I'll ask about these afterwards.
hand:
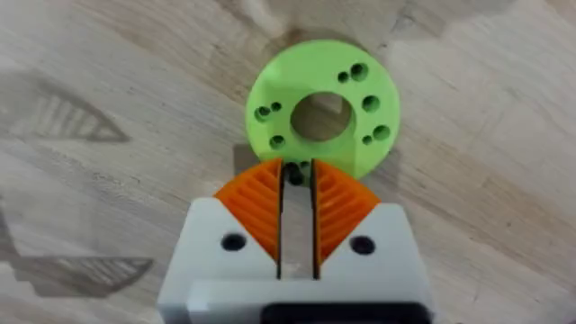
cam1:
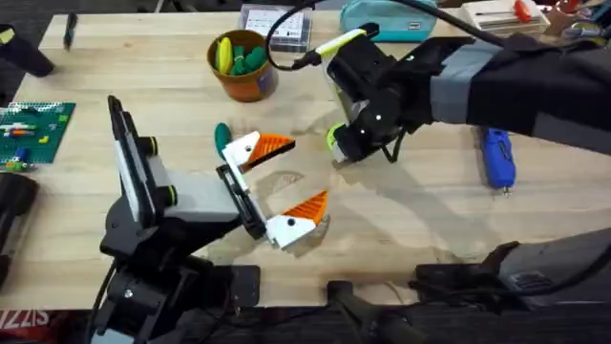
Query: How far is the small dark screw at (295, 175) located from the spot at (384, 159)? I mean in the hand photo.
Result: ~0.062 metres.
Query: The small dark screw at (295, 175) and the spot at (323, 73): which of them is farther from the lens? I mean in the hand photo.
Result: The small dark screw at (295, 175).
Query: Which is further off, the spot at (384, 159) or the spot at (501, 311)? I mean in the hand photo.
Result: The spot at (501, 311).
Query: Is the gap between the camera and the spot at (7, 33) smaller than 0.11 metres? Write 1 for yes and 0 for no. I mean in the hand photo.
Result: 0
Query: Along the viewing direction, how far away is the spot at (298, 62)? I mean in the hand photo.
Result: ~0.177 metres.
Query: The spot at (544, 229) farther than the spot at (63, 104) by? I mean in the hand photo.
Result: ~0.045 metres.
